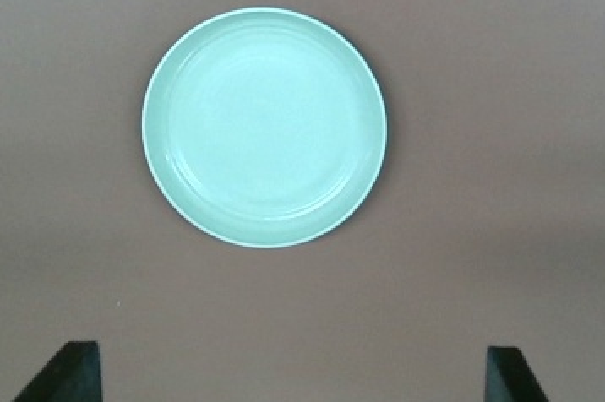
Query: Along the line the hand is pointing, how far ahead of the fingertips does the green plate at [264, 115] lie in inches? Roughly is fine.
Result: Around 15 in
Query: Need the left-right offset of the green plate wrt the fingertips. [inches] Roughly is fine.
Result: Left by 2 in
